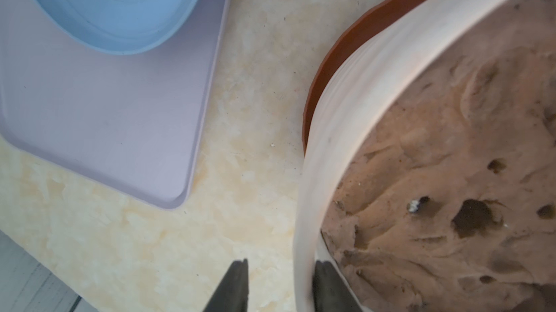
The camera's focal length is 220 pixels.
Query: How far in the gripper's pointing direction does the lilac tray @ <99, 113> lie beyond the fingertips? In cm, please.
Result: 17.7 cm
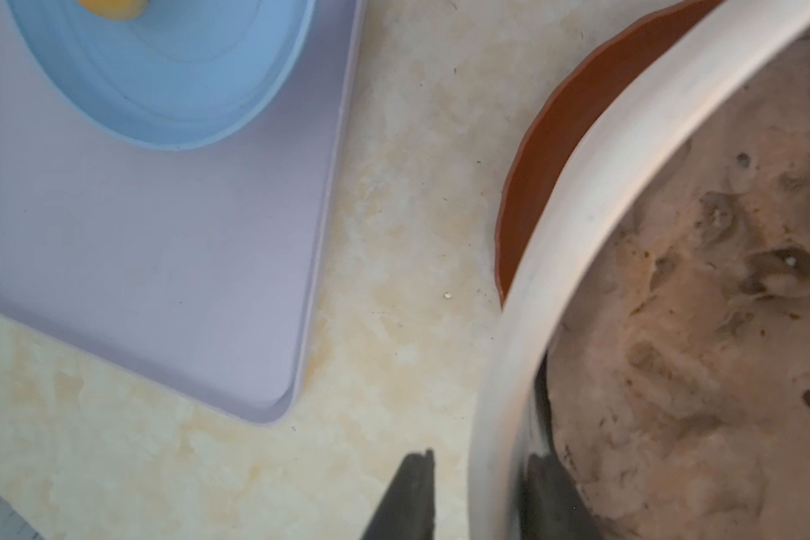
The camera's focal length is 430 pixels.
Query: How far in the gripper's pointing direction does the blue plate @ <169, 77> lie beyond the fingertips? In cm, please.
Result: 18.1 cm
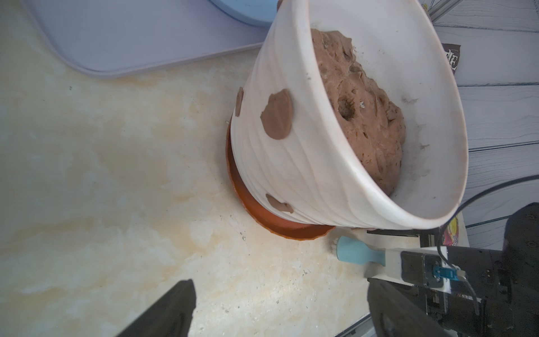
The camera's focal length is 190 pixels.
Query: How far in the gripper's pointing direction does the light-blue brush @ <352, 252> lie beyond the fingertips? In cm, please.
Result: 15.4 cm
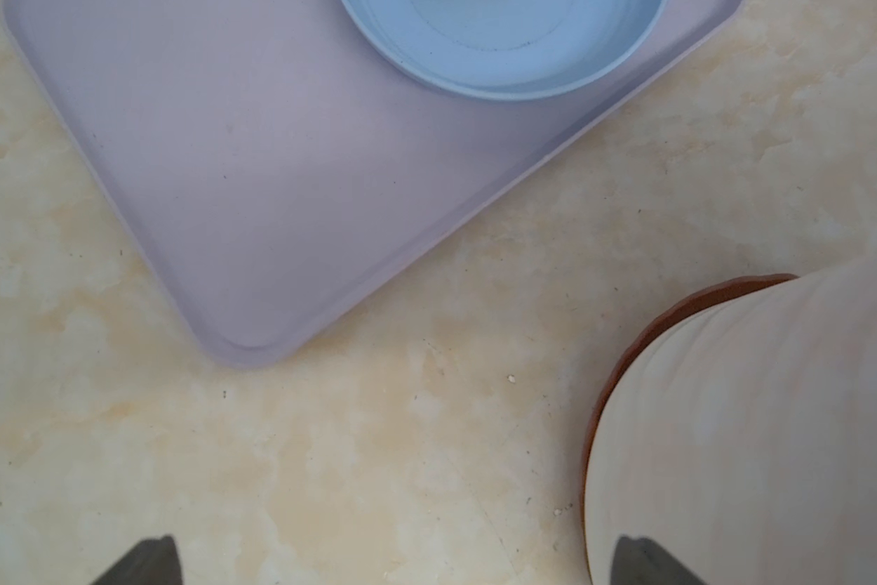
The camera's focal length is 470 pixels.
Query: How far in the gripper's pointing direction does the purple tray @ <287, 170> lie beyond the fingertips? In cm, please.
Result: 18.7 cm
